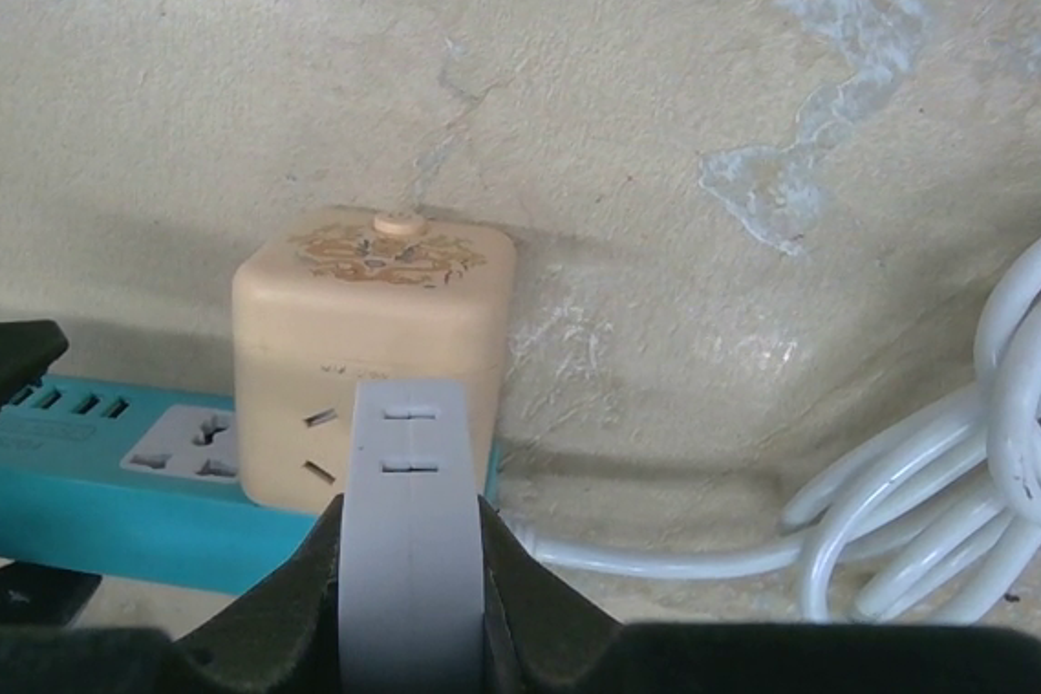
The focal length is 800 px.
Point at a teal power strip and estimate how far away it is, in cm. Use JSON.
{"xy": [86, 484], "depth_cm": 20.1}
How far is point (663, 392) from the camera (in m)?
0.214
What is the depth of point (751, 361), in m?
0.206
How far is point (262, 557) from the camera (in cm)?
20.0
